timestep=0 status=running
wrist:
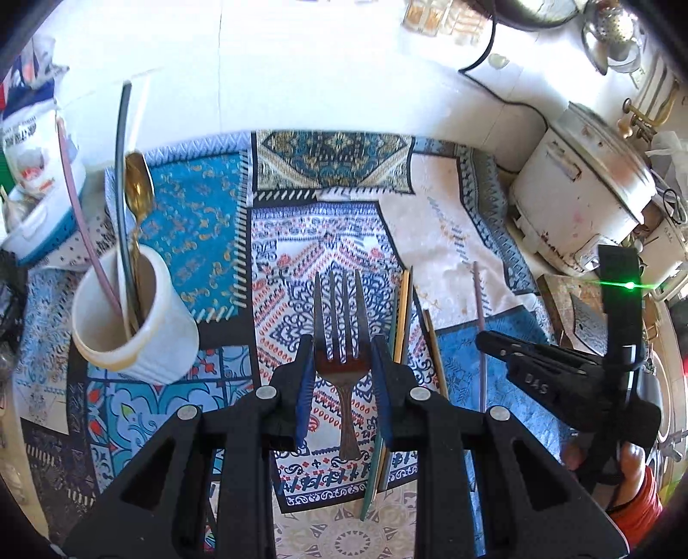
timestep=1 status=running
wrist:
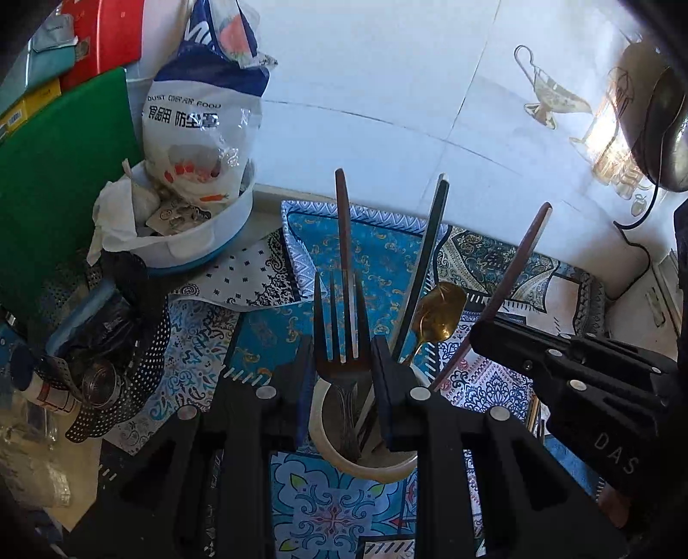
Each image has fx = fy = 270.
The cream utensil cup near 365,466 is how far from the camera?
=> The cream utensil cup near 365,466 has a depth from the camera of 13.5cm.
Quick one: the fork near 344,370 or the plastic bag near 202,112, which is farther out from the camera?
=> Of the plastic bag near 202,112 and the fork near 344,370, the camera is farther from the plastic bag.
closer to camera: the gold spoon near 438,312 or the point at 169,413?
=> Looking at the gold spoon near 438,312 and the point at 169,413, the camera sits closer to the gold spoon near 438,312.
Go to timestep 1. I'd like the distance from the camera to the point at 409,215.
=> The range from the camera to the point at 409,215 is 35.6cm.
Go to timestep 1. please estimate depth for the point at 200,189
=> The distance from the camera to the point at 200,189 comes out to 21.6cm.
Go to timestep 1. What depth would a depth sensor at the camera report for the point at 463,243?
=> The distance from the camera to the point at 463,243 is 35.4cm.
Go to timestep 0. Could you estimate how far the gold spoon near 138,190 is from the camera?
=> The picture puts the gold spoon near 138,190 at a depth of 12.2cm.
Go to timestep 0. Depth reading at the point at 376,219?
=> The camera depth at the point at 376,219 is 33.8cm.
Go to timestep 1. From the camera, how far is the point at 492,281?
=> The camera is separated from the point at 492,281 by 38.2cm.
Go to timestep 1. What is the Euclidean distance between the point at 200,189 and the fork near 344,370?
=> The actual distance between the point at 200,189 and the fork near 344,370 is close to 21.5cm.
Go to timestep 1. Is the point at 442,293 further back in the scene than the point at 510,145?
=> nope
